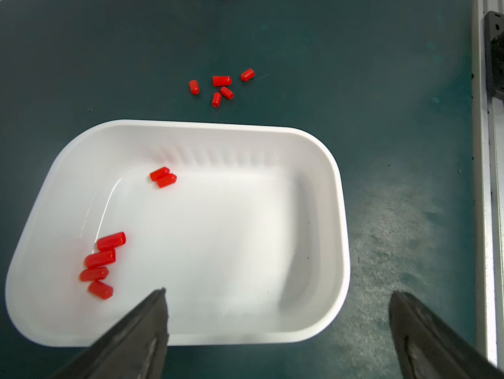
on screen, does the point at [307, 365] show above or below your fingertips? The point at [307, 365] appears below the fingertips in the picture.
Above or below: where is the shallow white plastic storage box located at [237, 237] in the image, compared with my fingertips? In the image, the shallow white plastic storage box located at [237, 237] is above the fingertips.
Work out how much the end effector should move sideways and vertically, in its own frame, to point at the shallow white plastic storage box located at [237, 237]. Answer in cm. Move 4.7 cm to the left and 7.9 cm down.
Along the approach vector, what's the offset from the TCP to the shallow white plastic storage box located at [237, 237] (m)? It's 0.129 m.
